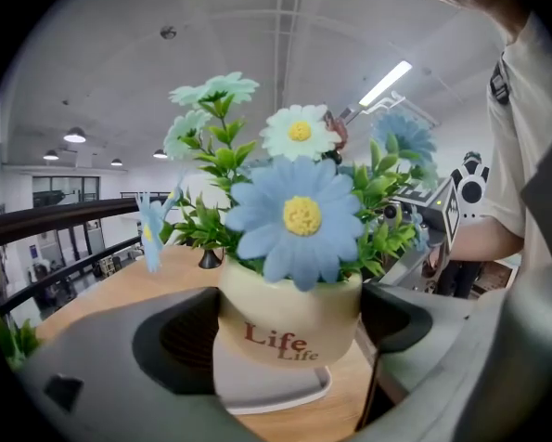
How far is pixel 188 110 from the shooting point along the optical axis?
277.1cm

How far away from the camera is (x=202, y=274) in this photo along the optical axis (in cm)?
48.4

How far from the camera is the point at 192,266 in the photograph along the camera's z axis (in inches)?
20.62

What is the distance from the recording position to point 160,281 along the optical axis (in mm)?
390

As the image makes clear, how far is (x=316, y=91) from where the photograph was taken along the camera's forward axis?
2227 mm

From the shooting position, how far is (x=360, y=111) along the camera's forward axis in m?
1.978
